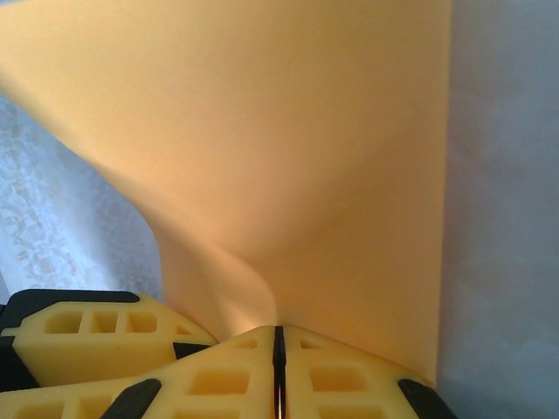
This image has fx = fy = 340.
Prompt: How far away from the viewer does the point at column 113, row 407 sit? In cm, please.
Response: 5.6 centimetres or so.

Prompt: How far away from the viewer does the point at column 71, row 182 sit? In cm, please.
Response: 17.4 centimetres or so.

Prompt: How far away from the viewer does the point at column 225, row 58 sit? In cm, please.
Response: 7.7 centimetres or so.

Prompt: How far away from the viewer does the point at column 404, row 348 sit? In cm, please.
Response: 7.0 centimetres or so.

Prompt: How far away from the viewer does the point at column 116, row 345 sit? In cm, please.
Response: 10.6 centimetres or so.

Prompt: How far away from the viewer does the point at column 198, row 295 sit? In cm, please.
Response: 12.1 centimetres or so.

